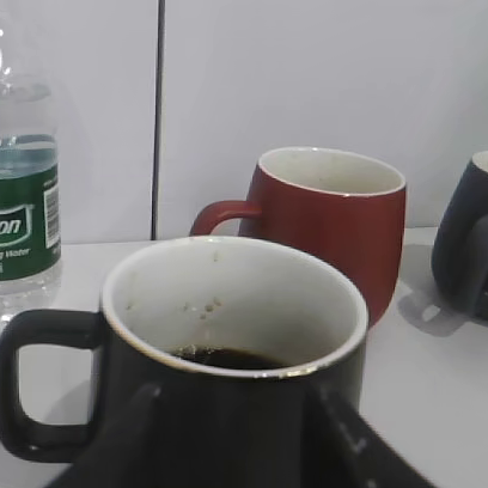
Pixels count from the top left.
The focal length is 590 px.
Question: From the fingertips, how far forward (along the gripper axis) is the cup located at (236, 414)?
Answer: roughly 0.9 inches

